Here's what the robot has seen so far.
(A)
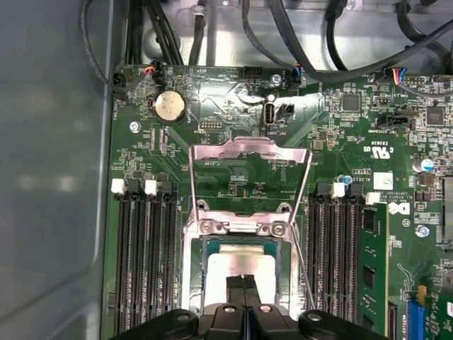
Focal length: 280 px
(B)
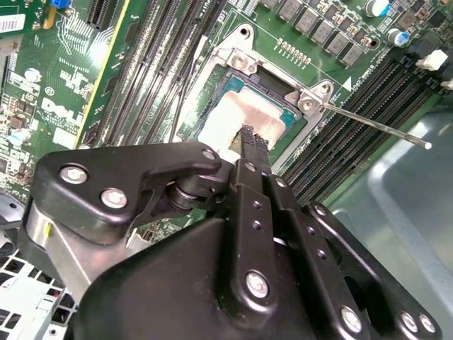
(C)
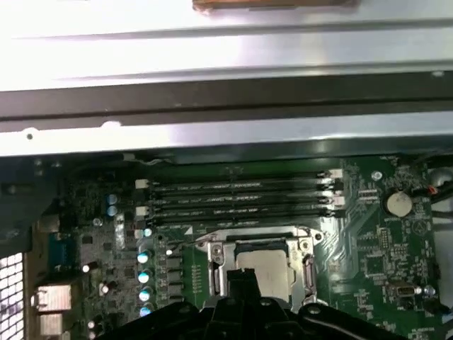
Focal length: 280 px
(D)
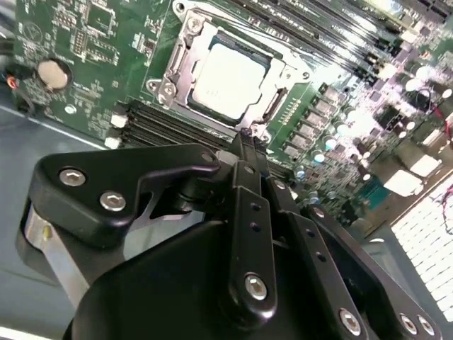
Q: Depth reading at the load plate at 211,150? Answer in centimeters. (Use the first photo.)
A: 13.9 centimetres
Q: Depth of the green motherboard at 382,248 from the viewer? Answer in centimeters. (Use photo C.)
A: 22.6 centimetres
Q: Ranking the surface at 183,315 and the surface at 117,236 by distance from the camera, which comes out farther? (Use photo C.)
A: the surface at 117,236
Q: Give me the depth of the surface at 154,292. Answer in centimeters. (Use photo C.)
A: 22.1 centimetres
